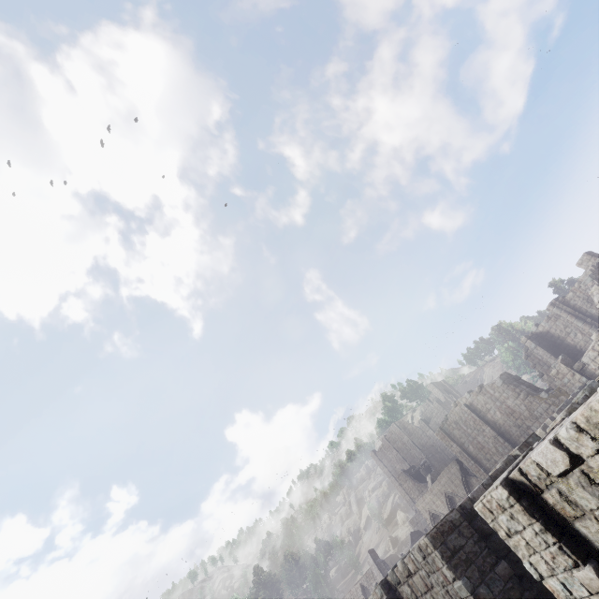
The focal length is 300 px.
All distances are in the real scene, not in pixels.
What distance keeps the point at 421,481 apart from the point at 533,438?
165 feet

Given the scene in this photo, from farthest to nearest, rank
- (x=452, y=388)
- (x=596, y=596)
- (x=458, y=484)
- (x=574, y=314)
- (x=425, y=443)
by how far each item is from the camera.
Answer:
(x=452, y=388)
(x=425, y=443)
(x=458, y=484)
(x=574, y=314)
(x=596, y=596)

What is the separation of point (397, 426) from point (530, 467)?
62579 millimetres

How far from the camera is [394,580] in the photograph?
10.5 metres

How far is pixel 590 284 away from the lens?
75.3ft

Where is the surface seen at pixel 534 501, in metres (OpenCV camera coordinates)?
(4.16, 3.57, 5.30)

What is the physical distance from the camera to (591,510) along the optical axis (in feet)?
14.8

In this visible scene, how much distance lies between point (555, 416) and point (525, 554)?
1683 cm

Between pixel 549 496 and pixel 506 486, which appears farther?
pixel 506 486

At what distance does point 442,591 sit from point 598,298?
75.7 ft

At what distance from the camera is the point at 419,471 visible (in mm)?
53344

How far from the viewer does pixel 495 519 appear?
5.88 meters

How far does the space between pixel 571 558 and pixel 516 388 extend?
2476 centimetres

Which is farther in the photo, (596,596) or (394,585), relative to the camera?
(394,585)

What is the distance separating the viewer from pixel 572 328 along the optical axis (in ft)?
93.4

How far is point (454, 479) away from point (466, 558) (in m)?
30.9

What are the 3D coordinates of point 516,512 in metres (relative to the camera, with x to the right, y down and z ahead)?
(3.89, 3.82, 5.38)

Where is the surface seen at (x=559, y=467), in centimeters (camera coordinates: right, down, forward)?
(406, 263, 469)

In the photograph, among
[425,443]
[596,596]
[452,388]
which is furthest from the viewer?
[452,388]

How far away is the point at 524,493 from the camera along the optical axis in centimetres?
539

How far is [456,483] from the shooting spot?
107 feet

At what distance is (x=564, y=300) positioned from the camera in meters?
28.5

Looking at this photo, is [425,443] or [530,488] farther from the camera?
[425,443]
